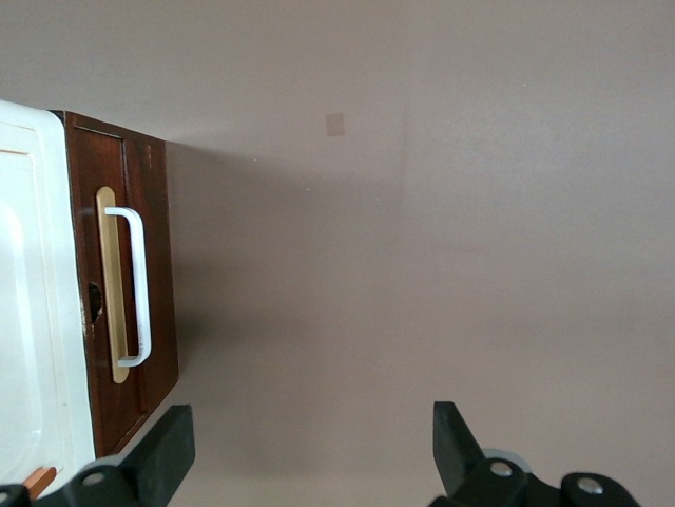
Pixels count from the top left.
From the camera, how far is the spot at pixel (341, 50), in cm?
53.9 cm
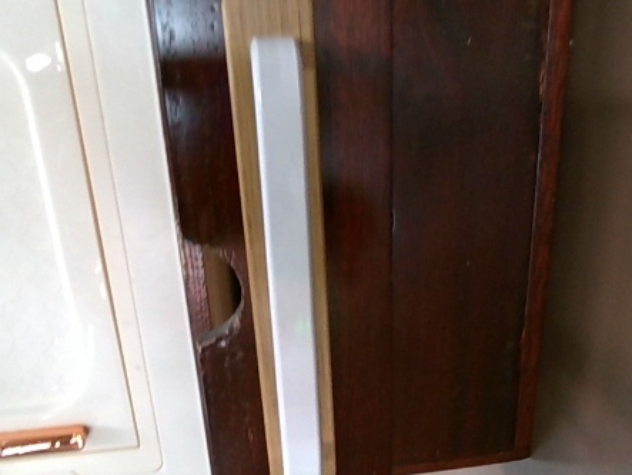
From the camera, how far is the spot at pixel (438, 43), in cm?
28.5 cm
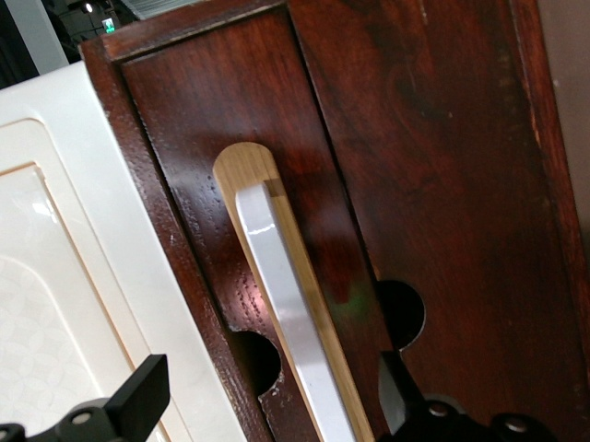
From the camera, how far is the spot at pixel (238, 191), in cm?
15.8 cm
